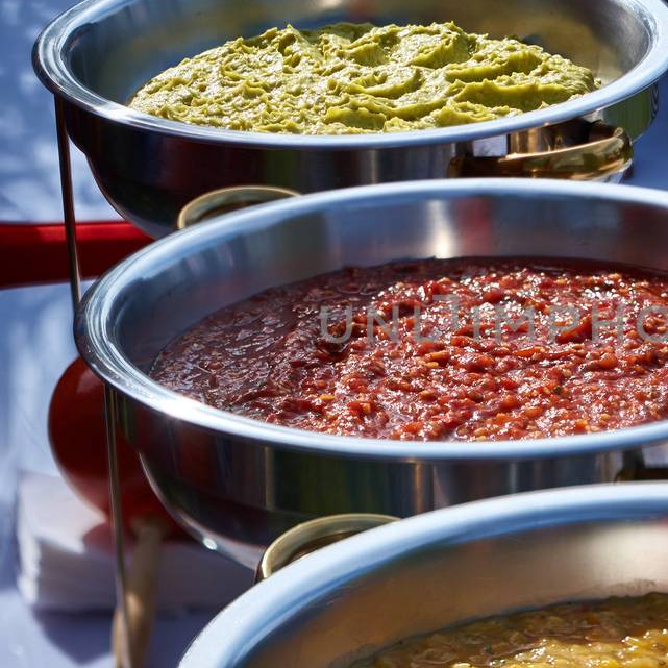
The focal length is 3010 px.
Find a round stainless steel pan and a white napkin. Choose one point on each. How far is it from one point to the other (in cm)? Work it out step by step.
Round stainless steel pan: at (450, 221), depth ≈ 147.1 cm
White napkin: at (91, 560), depth ≈ 159.1 cm
Offset in the image plane ≈ 26.2 cm
Depth offset = 159.1 − 147.1 = 12.0 cm
Total distance = √(offset in the image plane² + depth offset²) = √(26.2² + 12.0²) = 28.8 cm
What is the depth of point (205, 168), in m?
1.475
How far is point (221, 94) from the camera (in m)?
1.611
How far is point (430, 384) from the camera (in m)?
1.390
